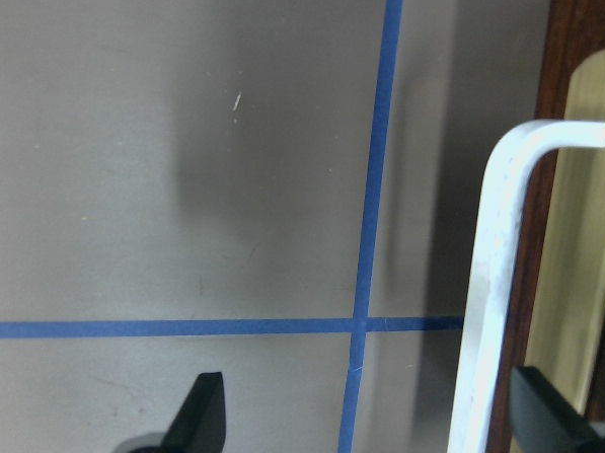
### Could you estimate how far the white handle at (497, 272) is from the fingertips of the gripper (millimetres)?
About 58 millimetres from the white handle at (497, 272).

